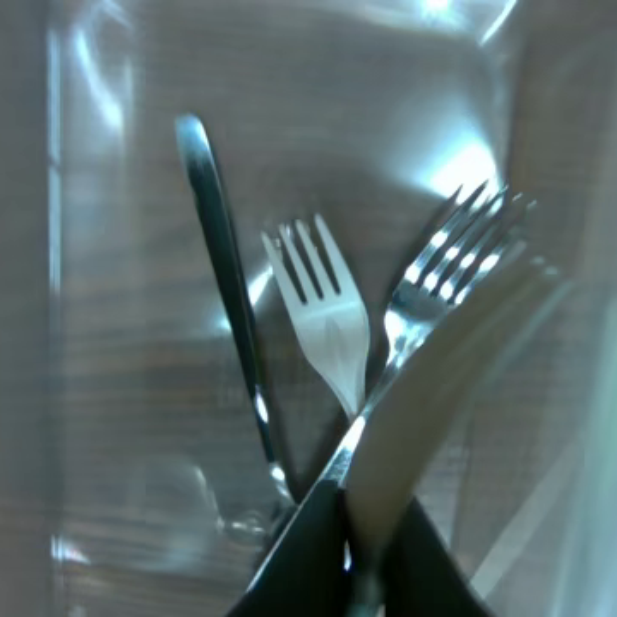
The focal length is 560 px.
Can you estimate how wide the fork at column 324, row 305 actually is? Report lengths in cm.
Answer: 2.7 centimeters
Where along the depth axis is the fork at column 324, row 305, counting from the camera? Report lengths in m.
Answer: 0.203 meters
